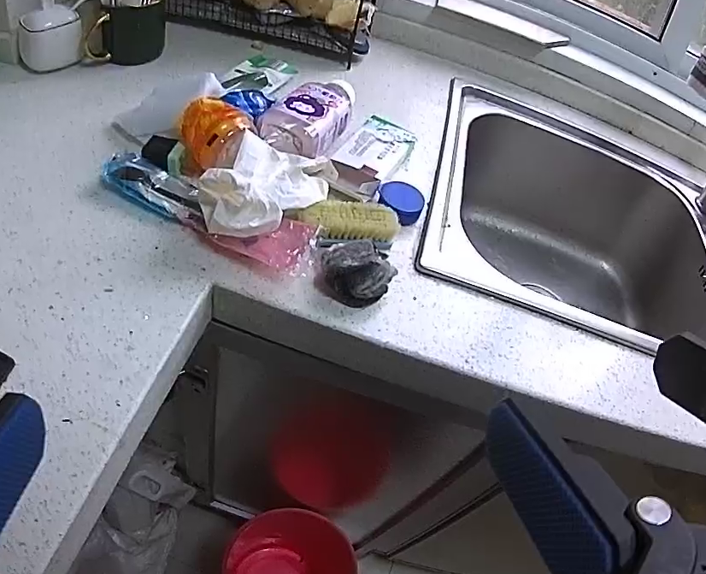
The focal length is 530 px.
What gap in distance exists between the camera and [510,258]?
2.578 ft

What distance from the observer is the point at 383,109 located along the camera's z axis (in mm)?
629

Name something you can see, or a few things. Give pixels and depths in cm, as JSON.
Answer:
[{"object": "white tabletop", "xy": [13, 251], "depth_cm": 36.8}]

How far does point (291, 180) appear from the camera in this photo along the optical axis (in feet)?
1.412

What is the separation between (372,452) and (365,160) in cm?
32.5

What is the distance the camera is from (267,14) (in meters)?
0.643

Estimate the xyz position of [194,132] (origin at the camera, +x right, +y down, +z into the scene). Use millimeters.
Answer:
(-142, -141, 441)

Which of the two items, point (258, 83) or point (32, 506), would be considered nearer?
point (32, 506)

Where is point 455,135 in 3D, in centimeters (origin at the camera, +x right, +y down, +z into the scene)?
(13.2, -18.3, 61.6)

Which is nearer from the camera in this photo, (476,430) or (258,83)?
(476,430)

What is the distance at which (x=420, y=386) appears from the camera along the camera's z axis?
0.430m

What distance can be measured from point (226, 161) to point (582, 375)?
0.366 metres

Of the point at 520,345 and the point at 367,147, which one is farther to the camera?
the point at 367,147

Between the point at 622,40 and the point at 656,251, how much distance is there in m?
0.364

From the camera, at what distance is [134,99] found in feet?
1.758

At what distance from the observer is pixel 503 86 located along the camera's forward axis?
75.4cm

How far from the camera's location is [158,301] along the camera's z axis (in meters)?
0.378

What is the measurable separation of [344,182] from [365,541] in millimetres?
684
